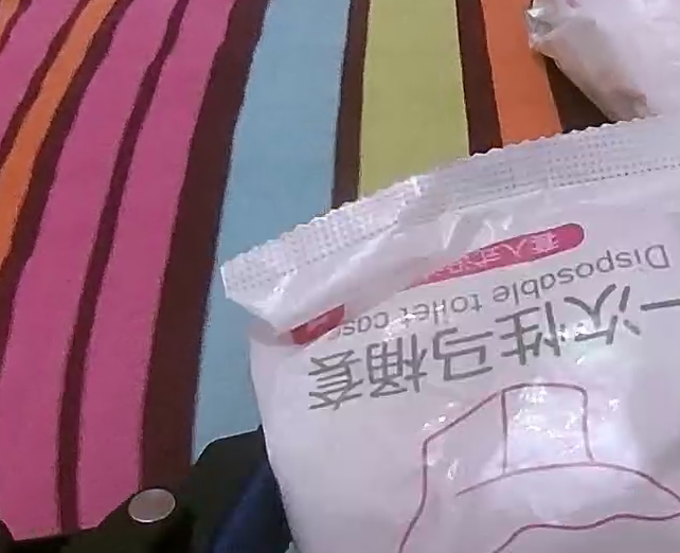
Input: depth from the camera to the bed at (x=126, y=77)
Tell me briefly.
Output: Its depth is about 8.6 inches.
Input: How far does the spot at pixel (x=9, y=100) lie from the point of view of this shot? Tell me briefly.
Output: It's about 9.1 inches away.
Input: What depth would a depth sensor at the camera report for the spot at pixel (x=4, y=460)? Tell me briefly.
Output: 6.2 inches from the camera.
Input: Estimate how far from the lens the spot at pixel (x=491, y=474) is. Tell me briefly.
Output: I'd estimate 3.2 inches.
